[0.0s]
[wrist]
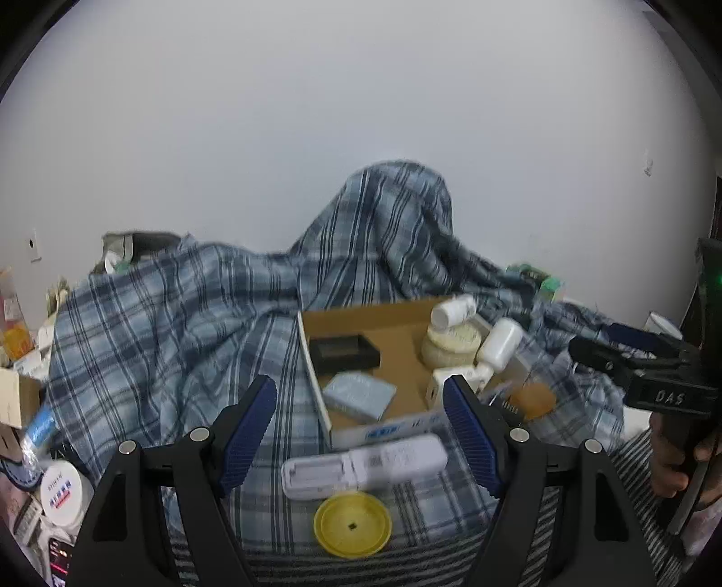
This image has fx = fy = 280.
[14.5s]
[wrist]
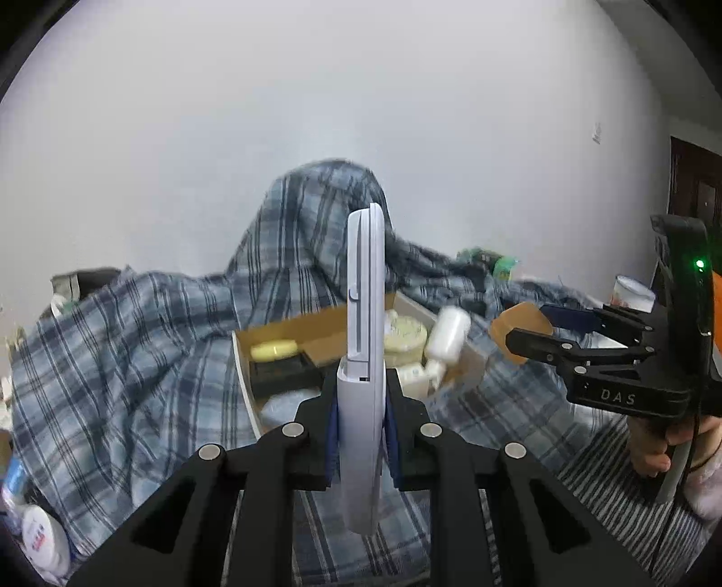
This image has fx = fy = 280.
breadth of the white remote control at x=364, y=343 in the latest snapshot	17 mm
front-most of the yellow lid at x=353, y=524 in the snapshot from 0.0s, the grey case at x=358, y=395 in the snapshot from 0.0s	the yellow lid
